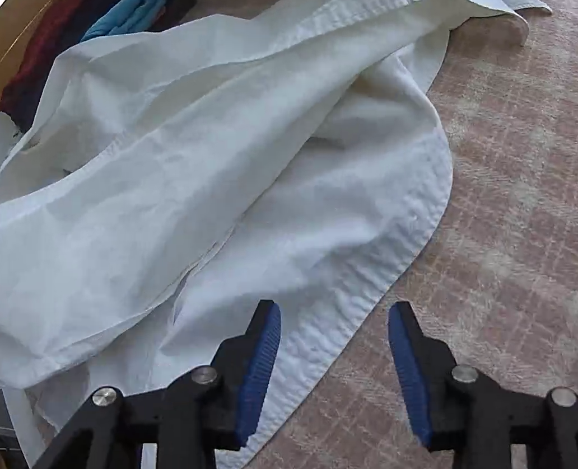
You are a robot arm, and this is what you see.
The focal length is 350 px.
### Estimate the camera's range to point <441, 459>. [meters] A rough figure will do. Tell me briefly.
The distance from the camera to point <441, 459> is 0.11 m.

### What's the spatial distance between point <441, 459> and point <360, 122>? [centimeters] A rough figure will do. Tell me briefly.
The distance of point <441, 459> from point <360, 122> is about 17 cm.

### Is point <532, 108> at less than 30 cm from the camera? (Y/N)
Y

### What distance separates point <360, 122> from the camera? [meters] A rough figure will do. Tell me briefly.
The camera sees point <360, 122> at a depth of 0.17 m.

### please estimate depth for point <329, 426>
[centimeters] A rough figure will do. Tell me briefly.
The z-distance from the camera to point <329, 426> is 14 cm.

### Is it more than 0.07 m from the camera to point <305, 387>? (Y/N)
Y

